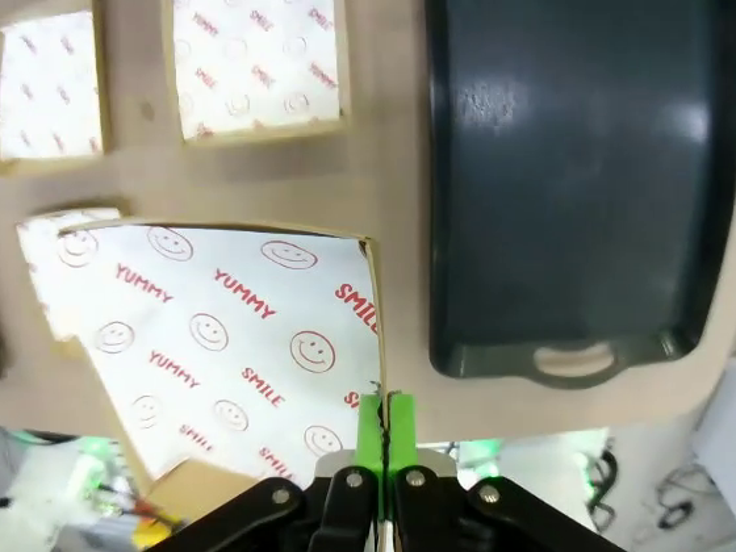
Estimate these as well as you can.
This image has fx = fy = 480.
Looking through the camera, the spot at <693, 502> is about 187.2 centimeters away.
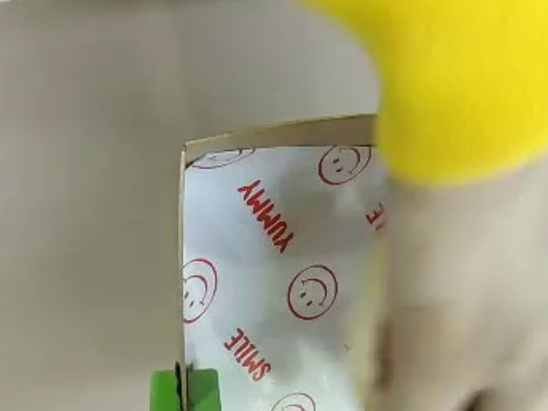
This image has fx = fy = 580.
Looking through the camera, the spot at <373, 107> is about 39.1 centimeters away.
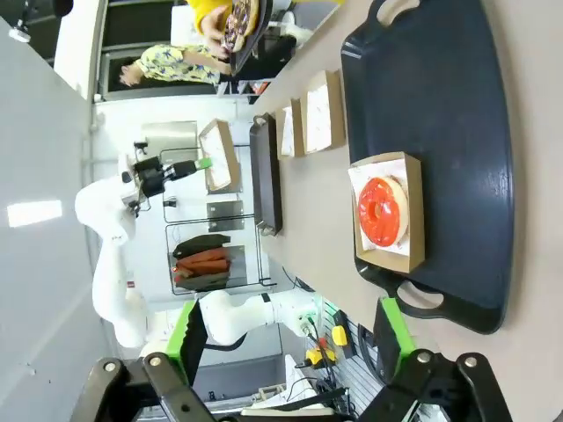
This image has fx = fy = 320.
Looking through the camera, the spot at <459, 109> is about 29.2 centimeters away.
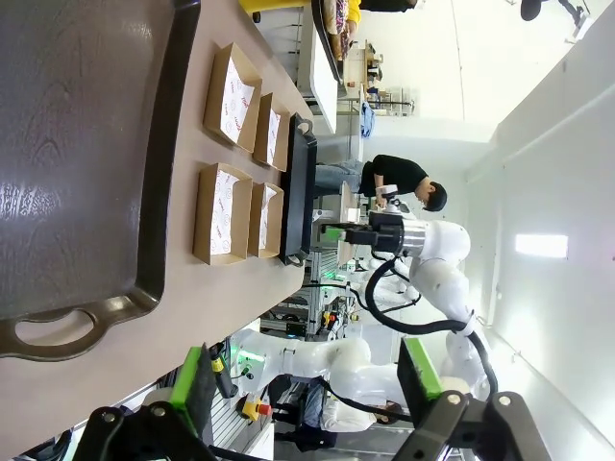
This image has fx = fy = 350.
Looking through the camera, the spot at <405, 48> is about 422.3 centimeters away.
